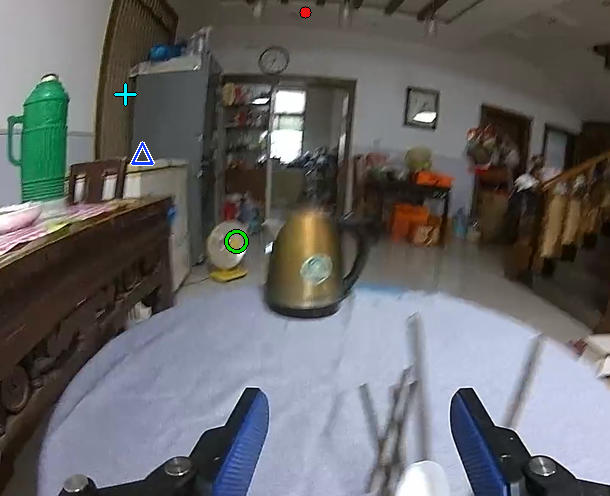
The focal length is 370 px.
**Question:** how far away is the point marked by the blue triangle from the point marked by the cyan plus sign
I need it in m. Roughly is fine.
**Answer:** around 0.5 m

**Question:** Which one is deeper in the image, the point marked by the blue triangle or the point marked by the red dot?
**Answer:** the point marked by the red dot

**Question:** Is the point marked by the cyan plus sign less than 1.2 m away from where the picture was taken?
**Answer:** no

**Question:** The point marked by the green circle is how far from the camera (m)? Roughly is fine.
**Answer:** around 2.7 m

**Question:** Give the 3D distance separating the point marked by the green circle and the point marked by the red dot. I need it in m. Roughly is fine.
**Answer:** around 3.0 m

